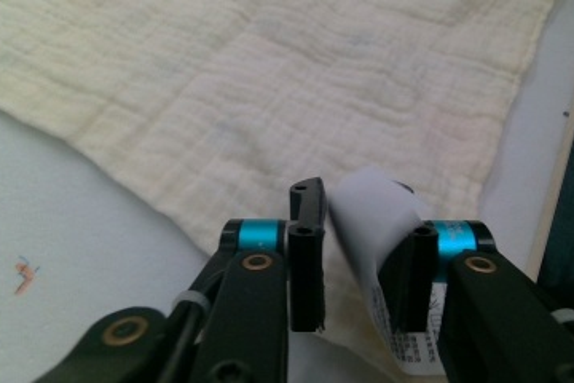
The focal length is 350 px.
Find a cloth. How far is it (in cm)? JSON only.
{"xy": [220, 99], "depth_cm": 15.7}
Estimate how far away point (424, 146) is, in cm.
14.7
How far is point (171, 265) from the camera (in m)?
0.119
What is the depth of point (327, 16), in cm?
18.8
